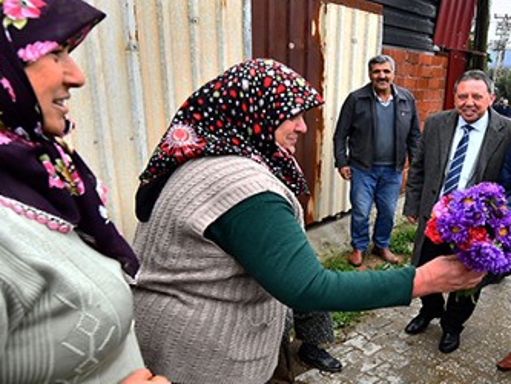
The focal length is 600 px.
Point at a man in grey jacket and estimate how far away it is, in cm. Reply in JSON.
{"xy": [375, 154], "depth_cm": 477.3}
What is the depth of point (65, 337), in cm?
120.4
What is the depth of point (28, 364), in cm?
117.8
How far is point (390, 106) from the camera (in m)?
4.742
